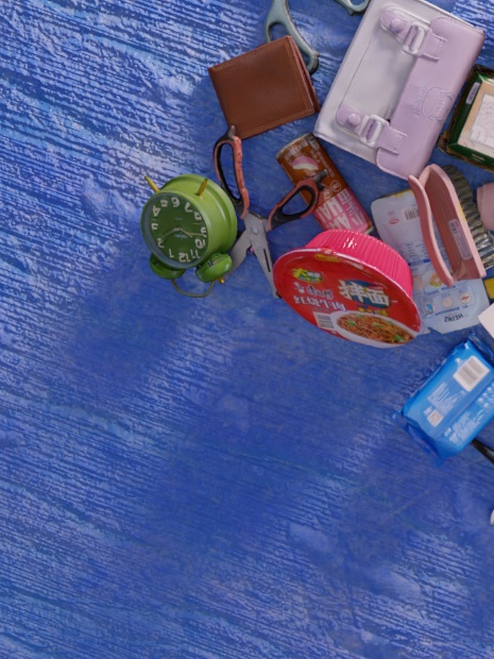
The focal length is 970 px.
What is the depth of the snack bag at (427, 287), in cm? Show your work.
Edges: (399, 191), (466, 329)
Physical size: about 19.2 cm
Size in the image = sqrt((466 - 399)^2 + (329 - 191)^2) = 153 px
Depth = focal length * physical size / size in the image = 970 * 19.2 / 153 = 121.7 cm
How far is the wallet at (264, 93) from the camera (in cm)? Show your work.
Edges: (220, 106), (308, 73)
Physical size: about 11.6 cm
Size in the image = sqrt((308 - 220)^2 + (106 - 73)^2) = 94 px
Depth = focal length * physical size / size in the image = 970 * 11.6 / 94 = 119.7 cm
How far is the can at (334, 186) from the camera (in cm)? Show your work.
Edges: (299, 136), (364, 234)
Physical size: about 14.5 cm
Size in the image = sqrt((364 - 299)^2 + (234 - 136)^2) = 118 px
Depth = focal length * physical size / size in the image = 970 * 14.5 / 118 = 119.2 cm
